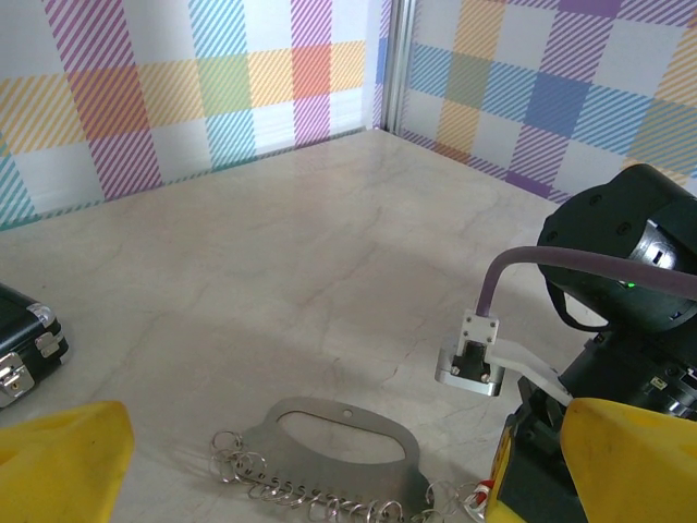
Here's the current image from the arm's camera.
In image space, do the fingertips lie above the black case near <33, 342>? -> No.
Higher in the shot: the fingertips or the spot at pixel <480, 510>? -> The fingertips are higher in the shot.
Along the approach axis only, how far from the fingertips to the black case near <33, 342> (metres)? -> About 0.205 metres, forward only.
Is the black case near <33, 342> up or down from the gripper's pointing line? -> Go down.
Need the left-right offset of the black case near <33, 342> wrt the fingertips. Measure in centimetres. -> Close to 24.4 centimetres to the left.
